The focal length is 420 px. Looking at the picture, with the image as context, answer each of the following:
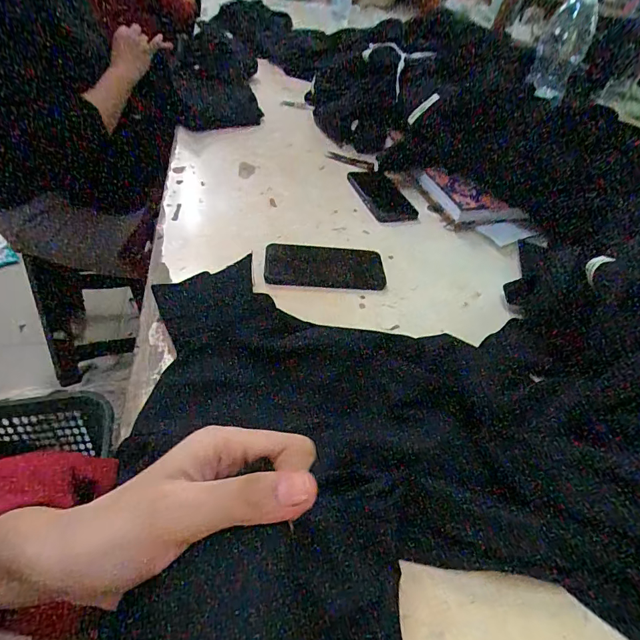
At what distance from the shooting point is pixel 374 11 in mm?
1835

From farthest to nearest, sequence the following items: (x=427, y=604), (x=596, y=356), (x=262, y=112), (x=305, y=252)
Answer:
(x=262, y=112), (x=305, y=252), (x=596, y=356), (x=427, y=604)

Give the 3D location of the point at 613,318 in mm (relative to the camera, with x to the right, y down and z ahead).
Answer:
(290, -1, 413)

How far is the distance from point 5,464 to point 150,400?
12.1 cm

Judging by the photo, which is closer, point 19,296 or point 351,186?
point 351,186

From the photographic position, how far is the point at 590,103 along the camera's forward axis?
0.75 meters

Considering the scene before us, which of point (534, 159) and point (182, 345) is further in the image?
point (534, 159)

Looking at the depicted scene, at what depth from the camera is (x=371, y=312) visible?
53.4 cm

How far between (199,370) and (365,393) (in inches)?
6.54

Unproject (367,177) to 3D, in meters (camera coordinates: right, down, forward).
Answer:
(0.088, -0.261, 0.766)

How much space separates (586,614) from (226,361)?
14.46 inches

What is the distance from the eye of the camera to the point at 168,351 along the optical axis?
46.2cm

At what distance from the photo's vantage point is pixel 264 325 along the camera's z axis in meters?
0.45

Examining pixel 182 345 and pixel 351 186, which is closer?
pixel 182 345

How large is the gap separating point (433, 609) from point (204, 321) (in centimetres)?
33.2

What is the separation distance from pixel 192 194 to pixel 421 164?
1.388 ft

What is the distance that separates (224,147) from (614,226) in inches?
27.87

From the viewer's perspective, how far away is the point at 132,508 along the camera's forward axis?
172mm

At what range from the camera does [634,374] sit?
1.287 feet

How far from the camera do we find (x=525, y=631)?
310 millimetres

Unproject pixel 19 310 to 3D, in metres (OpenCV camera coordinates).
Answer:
(-0.993, -0.032, 1.383)

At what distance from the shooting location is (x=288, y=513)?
0.16m

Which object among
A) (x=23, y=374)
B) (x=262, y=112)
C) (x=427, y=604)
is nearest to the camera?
(x=427, y=604)
